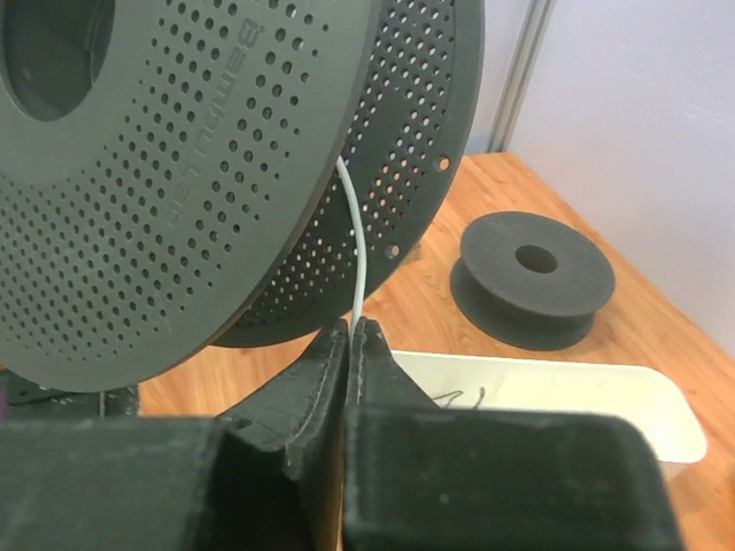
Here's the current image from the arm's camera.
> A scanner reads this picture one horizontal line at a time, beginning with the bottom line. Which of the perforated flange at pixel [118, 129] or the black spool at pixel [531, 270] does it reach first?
The black spool.
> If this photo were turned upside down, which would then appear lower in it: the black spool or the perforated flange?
The perforated flange.
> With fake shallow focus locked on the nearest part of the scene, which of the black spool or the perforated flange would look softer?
The black spool.
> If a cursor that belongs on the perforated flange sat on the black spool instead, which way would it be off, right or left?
Right.
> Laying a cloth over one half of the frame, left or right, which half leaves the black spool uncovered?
Left.
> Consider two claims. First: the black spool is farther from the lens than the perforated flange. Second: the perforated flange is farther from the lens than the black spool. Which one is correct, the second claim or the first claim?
The first claim.
